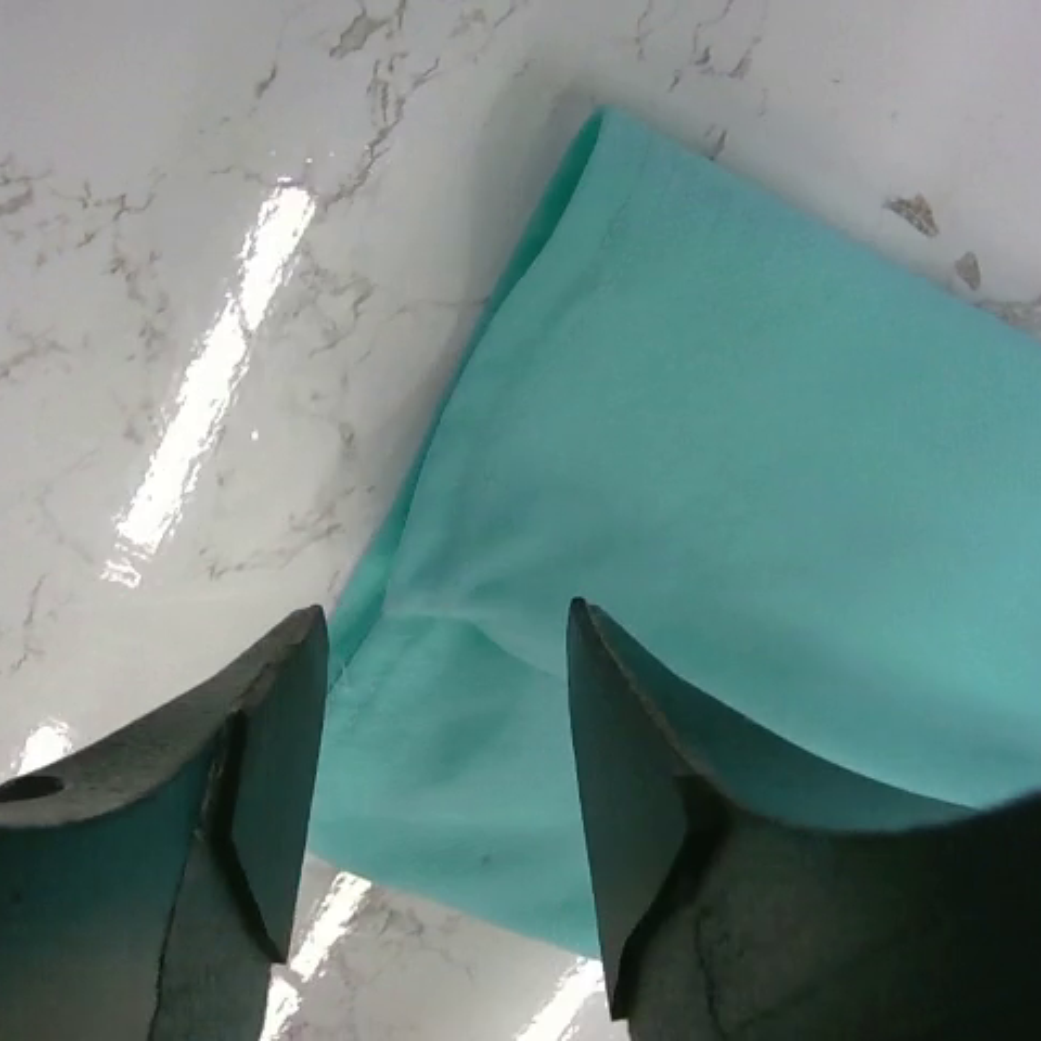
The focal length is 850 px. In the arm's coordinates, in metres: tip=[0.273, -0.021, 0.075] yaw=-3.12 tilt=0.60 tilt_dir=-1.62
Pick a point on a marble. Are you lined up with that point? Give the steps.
Marble: at (120, 283)
Going straight down, the gripper lands at: (433, 528)
Offset right in the image ≈ -0.071 m
Offset up in the image ≈ 0.060 m
Image right, in the arm's axes = (cos(yaw), sin(yaw)) = (cos(-3.12), sin(-3.12)) = (-1.000, -0.022)
Image up, in the arm's axes = (-sin(yaw), cos(yaw)) = (0.022, -1.000)
Move = offset right × image right + offset up × image up = -0.071 × (-1.000, -0.022) + 0.060 × (0.022, -1.000) = (0.072, -0.058) m
Target = tip + move = (0.273, -0.021) + (0.072, -0.058) = (0.345, -0.079) m
Distance to move = √(0.072² + (-0.058)²) = 0.092 m
Lined up (within 0.02 m)? 0.092 ≥ 0.02, so no
